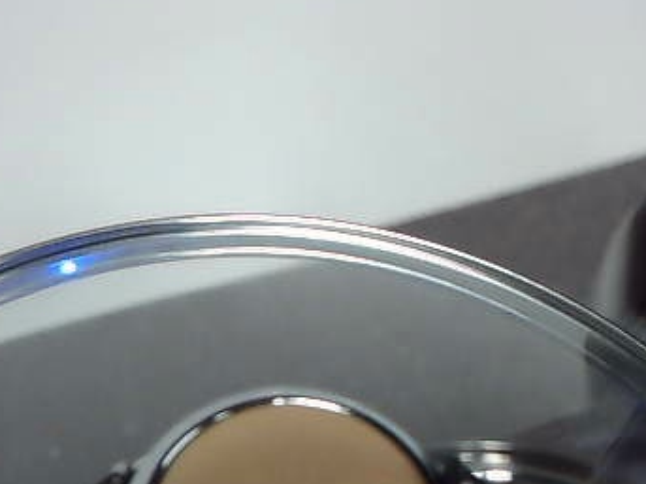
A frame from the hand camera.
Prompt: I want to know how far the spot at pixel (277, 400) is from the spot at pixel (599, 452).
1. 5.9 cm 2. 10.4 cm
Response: 2.

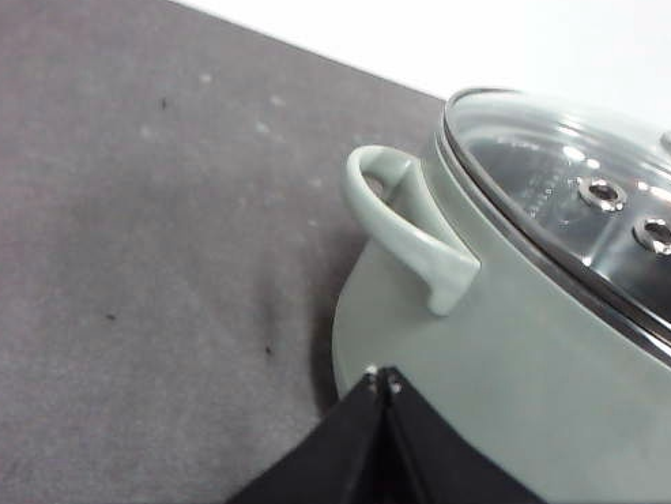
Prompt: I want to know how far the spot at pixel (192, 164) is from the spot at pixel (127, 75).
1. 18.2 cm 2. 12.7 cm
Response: 2.

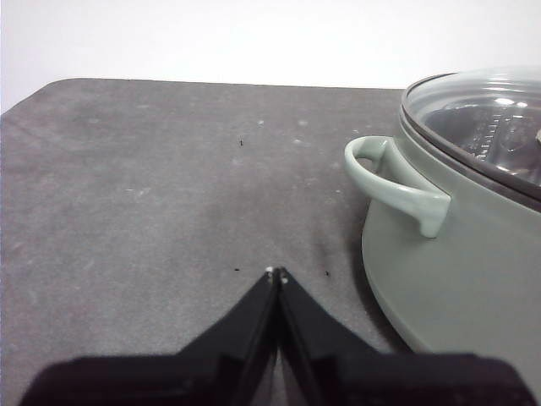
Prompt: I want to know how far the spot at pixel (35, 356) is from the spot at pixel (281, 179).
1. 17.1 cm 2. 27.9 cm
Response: 2.

